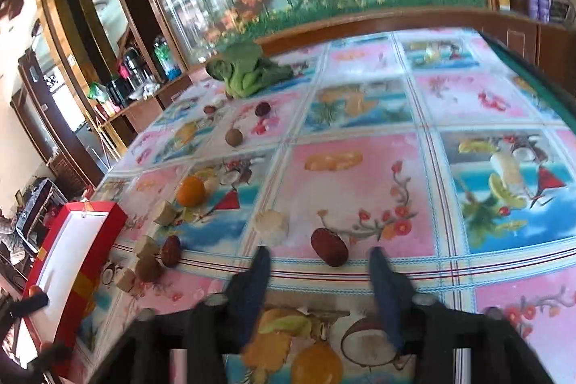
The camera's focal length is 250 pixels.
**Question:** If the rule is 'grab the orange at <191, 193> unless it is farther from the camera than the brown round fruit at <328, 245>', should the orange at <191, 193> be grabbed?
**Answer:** No

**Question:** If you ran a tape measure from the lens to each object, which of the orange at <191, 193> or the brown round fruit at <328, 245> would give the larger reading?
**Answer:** The orange

